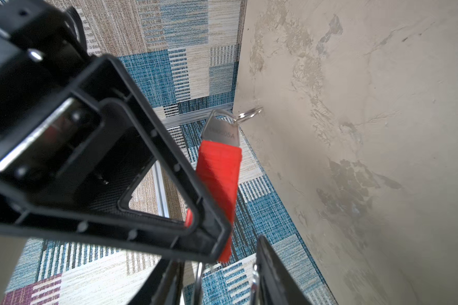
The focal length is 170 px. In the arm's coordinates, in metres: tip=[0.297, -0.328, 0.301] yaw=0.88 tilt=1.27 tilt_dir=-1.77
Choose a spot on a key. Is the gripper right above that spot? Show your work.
Key: at (218, 182)
Where the gripper would land: right of the image
Offset right in the image ≈ -0.017 m
Offset up in the image ≈ 0.034 m
Image right, in the arm's axes = (cos(yaw), sin(yaw)) = (cos(0.88), sin(0.88)) = (0.637, 0.771)
Image up, in the arm's axes = (-sin(yaw), cos(yaw)) = (-0.771, 0.637)
Move = offset right × image right + offset up × image up = -0.017 × (0.637, 0.771) + 0.034 × (-0.771, 0.637) = (-0.037, 0.009) m
Target = tip + move = (0.297, -0.328) + (-0.037, 0.009) = (0.260, -0.319) m
Length of the move = √((-0.037)² + 0.009²) = 0.038 m
Lined up (within 0.02 m)? 0.038 ≥ 0.02, so no
